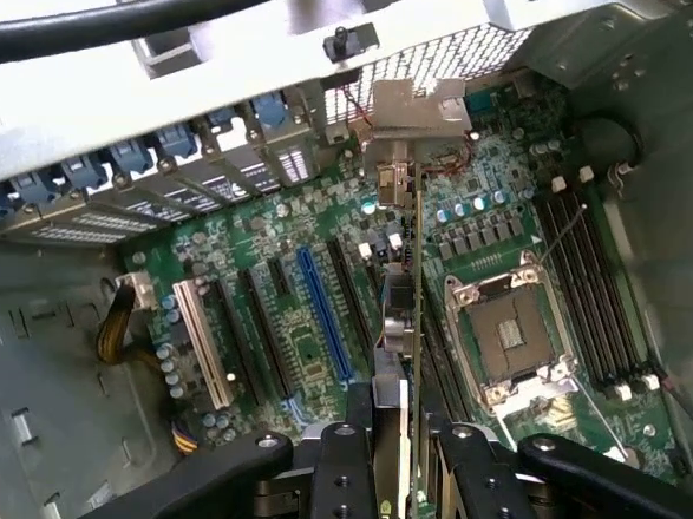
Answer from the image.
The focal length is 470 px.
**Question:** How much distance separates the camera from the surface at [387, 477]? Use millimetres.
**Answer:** 132 millimetres

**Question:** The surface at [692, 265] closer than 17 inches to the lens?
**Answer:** yes

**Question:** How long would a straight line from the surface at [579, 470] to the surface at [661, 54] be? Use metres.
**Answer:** 0.22 metres

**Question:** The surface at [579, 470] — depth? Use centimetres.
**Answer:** 9 centimetres

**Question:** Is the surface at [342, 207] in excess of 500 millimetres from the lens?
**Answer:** no

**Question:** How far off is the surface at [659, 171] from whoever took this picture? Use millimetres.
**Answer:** 260 millimetres

